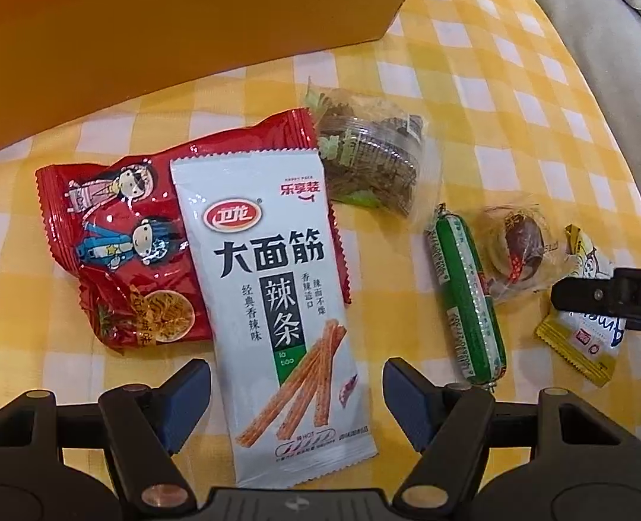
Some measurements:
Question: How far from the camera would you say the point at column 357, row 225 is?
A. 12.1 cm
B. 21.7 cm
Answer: B

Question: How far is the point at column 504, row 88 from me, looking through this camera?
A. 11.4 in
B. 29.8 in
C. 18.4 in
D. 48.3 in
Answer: A

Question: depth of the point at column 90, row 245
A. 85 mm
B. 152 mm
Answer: B

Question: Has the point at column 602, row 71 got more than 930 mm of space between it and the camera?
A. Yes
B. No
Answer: B

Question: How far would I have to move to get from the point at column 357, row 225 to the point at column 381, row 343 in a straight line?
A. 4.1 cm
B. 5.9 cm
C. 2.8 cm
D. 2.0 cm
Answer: B

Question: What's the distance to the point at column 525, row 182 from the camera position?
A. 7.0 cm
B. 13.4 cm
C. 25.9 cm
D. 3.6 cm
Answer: C

